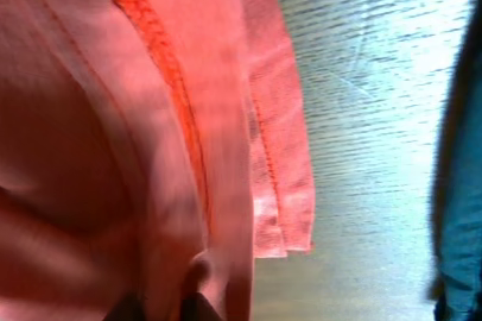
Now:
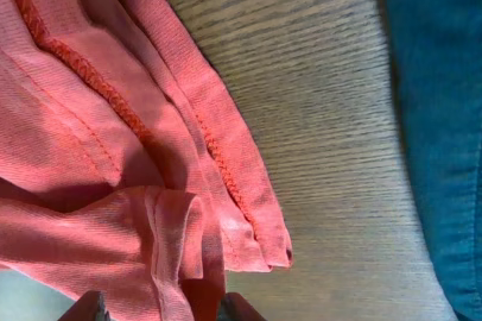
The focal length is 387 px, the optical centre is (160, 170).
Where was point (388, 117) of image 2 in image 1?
[444, 87]
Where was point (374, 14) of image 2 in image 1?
out of view
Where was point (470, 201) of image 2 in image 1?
out of view
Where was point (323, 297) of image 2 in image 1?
[313, 271]
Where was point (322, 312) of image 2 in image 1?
[307, 284]
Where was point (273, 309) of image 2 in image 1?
[257, 287]
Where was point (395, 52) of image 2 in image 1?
out of view
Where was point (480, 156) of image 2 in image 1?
out of view
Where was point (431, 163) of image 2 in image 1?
out of view
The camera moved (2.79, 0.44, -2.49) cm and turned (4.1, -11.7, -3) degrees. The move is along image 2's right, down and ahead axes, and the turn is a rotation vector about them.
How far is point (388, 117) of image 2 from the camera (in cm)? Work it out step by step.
In image 1: (444, 87)
Lens distortion: small
Without the rotation = (444, 87) rotated by (-4.1, 11.7, 3) degrees = (589, 122)
Disparity in x = 589 - 388 = 201 px
Pixels from centre = 589 - 160 = 429 px
Depth = (focal length · move right - pixels from centre · move ahead) / disparity = (387 · 2.79 - 429 · (-2.49)) / 201 = (1079.73 - (-1068.21)) / 201 = 2147.94 / 201 = 10.7 cm
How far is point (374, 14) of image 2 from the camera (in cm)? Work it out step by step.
In image 1: out of view, so can't triangulate
Estimated depth ≈ 8.6 cm
